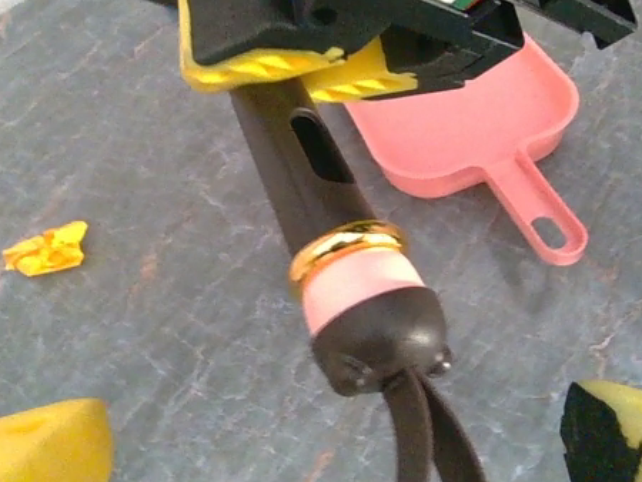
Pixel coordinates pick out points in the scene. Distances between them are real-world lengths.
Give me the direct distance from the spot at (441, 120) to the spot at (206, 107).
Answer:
Somewhere around 18.0 cm.
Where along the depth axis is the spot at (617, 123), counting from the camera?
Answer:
It's about 36.5 cm away.
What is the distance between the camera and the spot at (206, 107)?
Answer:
Roughly 43.1 cm.
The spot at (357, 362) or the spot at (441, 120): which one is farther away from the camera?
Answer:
Probably the spot at (441, 120).
